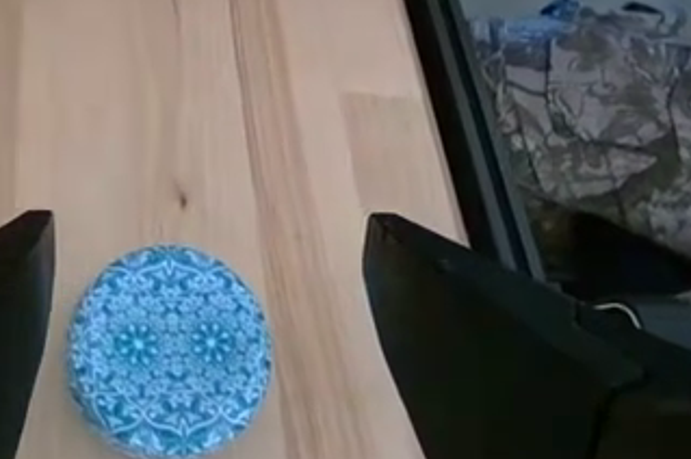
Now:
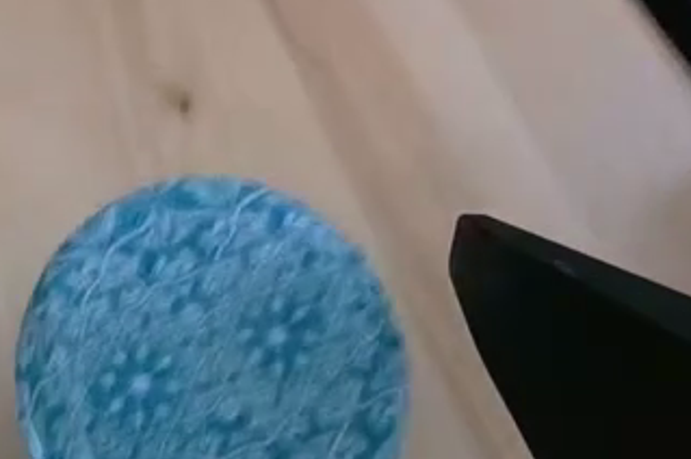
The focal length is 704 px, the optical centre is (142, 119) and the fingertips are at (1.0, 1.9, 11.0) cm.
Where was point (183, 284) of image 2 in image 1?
[171, 302]
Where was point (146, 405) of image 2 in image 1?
[138, 355]
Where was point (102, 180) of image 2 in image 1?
[123, 228]
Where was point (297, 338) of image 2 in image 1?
[220, 346]
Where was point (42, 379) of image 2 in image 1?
[90, 326]
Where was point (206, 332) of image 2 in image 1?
[177, 329]
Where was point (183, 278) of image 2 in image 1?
[171, 299]
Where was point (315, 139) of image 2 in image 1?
[253, 244]
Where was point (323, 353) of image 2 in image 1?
[231, 358]
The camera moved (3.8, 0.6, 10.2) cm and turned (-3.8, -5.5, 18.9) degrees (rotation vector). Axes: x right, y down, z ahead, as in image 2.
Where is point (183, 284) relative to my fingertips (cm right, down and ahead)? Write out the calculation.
Match in image 1: (171, 302)
Lens distortion: small
With the camera's turn undone = (171, 302) rotated by (3.8, 5.5, -18.9) degrees = (287, 226)
Disparity in x = 287 - 183 = 104 px
Pixels from centre = 287 - 142 = 145 px
Depth = (focal length × move right - pixels from centre × move ahead) / disparity = (704 × 3.8 - 145 × 10.2) / 104 = (2675.2 - 1479) / 104 = 1196.2 / 104 = 11.5 cm
Right of the camera = (x - centre x) × depth / focal length = (183 - 142) × 11.5 / 704 = 0.7 cm
Down from the camera = (y - centre y) × depth / focal length = (284 - 119) × 11.5 / 704 = 2.7 cm
From the fingertips = (right, down, depth) - fingertips = (0.7, 2.7, 11.5) - (1.0, 1.9, 11.0) = (-0.3, 0.8, 0.5) cm
Is that point where the fingertips would close? yes
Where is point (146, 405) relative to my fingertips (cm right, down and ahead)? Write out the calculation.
Match in image 1: (138, 355)
Lens distortion: small
With the camera's turn undone = (138, 355) rotated by (3.8, 5.5, -18.9) degrees = (272, 285)
Disparity in x = 272 - 146 = 126 px
Pixels from centre = 272 - 142 = 130 px
Depth = (focal length × move right - pixels from centre × move ahead) / disparity = (704 × 3.8 - 130 × 10.2) / 126 = (2675.2 - 1326) / 126 = 1349.2 / 126 = 10.7 cm
Right of the camera = (x - centre x) × depth / focal length = (146 - 142) × 10.7 / 704 = 0.1 cm
Down from the camera = (y - centre y) × depth / focal length = (405 - 119) × 10.7 / 704 = 4.3 cm
From the fingertips = (right, down, depth) - fingertips = (0.1, 4.3, 10.7) - (1.0, 1.9, 11.0) = (-0.9, 2.4, -0.3) cm
Is that point where the fingertips would close? no
